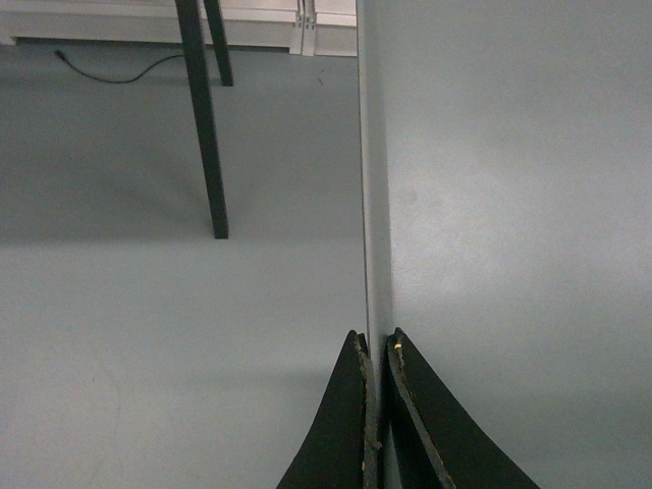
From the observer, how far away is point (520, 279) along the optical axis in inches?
4.36

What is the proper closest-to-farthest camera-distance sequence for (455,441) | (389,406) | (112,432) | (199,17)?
(455,441) → (389,406) → (199,17) → (112,432)

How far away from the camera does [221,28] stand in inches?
41.76

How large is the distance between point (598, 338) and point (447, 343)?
0.128 feet

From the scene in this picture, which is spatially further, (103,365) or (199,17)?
(103,365)

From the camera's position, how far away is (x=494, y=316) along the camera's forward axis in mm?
110

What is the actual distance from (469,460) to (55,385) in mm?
1055

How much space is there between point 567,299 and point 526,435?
0.04 metres

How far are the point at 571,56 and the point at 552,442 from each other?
0.12 meters

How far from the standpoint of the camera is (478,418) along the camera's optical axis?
102mm

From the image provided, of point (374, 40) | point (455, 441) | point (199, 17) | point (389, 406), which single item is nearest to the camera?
point (455, 441)

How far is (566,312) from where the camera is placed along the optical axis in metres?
0.11

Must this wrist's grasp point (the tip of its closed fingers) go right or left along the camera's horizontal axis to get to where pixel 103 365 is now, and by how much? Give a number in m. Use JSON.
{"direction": "left", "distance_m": 0.521}

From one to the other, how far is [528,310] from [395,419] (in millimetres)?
49

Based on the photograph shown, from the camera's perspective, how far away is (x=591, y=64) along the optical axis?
0.13 metres

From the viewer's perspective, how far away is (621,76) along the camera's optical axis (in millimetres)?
133

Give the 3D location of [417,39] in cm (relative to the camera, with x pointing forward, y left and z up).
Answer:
(14.2, -2.8, 7.3)

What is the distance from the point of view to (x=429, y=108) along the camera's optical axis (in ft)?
0.42

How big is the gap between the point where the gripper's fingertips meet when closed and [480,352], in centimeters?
2.9

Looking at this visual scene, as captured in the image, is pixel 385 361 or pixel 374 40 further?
pixel 374 40

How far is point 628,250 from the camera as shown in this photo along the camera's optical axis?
0.11m

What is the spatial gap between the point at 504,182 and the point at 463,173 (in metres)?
0.01

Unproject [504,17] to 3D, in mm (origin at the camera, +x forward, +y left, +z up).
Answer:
(147, -60, 84)

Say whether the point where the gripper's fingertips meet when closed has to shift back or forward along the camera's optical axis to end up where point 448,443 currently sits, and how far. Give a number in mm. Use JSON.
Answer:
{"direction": "back", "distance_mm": 35}

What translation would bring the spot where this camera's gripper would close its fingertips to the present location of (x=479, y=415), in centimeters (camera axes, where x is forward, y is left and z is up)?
(0.3, -2.7, -1.9)

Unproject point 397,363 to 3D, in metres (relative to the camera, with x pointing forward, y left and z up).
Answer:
(0.084, -0.013, -0.023)

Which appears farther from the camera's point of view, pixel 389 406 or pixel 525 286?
pixel 525 286
